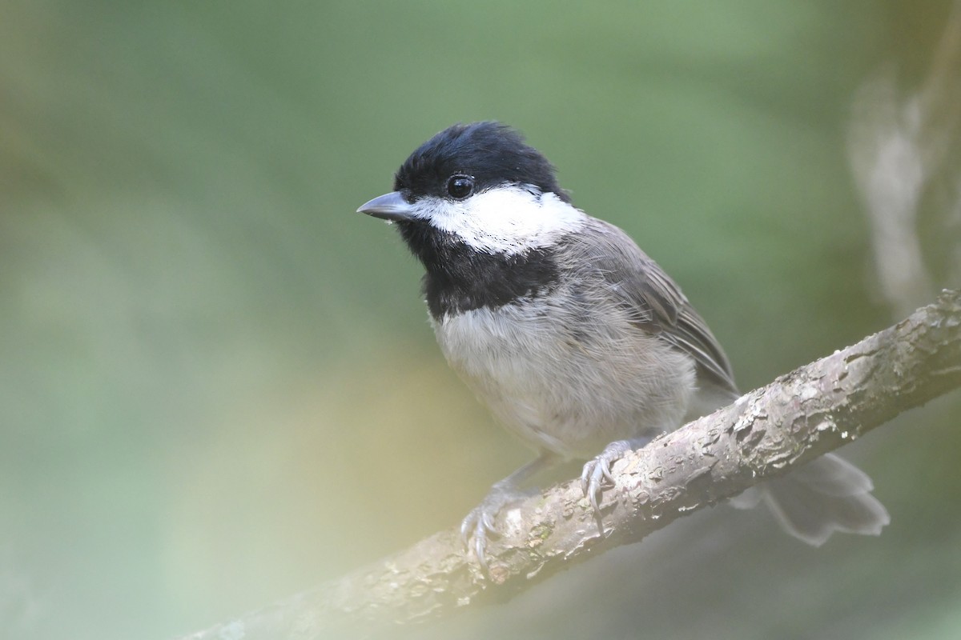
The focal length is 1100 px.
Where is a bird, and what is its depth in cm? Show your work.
Pixel: (572, 328)
Edge pixels: (400, 171), (818, 543)
Span in pixels = √((818 − 400)² + (543 − 171)²) = 560 px
Real span ≈ 9.3 cm
Distance from the camera = focal length × real span / span in pixels = 1100 × 9.3 / 560 = 18.3 cm
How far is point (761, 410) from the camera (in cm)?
13.4
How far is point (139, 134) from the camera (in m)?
0.12
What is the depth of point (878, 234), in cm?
12.4
